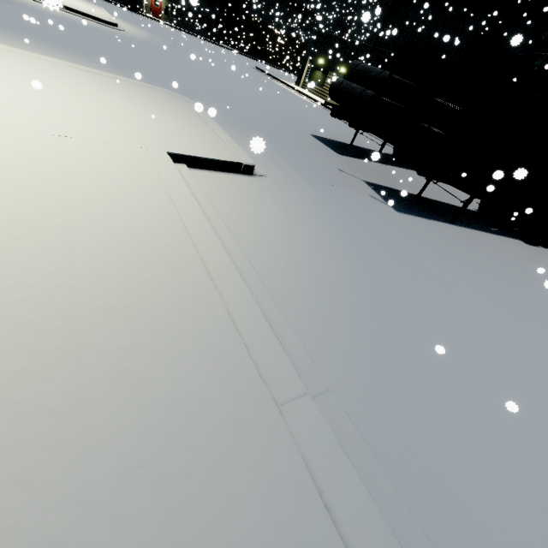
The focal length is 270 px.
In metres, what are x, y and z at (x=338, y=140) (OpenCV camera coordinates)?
(3.33, -6.85, 14.10)

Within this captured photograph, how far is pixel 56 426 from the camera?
65.0 inches

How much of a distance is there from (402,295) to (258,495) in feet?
12.5

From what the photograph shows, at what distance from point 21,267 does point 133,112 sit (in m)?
5.44

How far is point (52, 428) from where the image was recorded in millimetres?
1642

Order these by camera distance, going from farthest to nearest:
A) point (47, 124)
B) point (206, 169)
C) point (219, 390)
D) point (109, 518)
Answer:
point (206, 169), point (47, 124), point (219, 390), point (109, 518)

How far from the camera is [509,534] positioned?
2.30 metres

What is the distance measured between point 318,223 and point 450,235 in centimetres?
495

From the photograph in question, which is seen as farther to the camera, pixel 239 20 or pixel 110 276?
pixel 239 20

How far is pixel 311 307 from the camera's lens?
3637 millimetres

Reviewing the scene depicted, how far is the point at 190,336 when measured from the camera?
239cm

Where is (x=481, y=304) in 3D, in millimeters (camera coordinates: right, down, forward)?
(4073, 596, 5375)

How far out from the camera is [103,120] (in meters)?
5.35

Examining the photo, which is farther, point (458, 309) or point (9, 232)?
point (458, 309)

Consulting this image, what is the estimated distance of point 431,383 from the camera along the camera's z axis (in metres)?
3.30

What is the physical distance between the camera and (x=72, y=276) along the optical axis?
8.05ft

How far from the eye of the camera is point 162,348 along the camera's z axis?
2227mm

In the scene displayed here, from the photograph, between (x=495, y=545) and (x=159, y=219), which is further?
(x=159, y=219)

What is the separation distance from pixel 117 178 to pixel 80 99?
11.4ft

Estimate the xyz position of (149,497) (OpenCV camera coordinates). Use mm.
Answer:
(-702, 1256, 1543)

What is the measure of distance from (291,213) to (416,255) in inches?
118

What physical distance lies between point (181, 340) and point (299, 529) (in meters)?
1.52

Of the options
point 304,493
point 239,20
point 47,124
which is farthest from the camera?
point 239,20
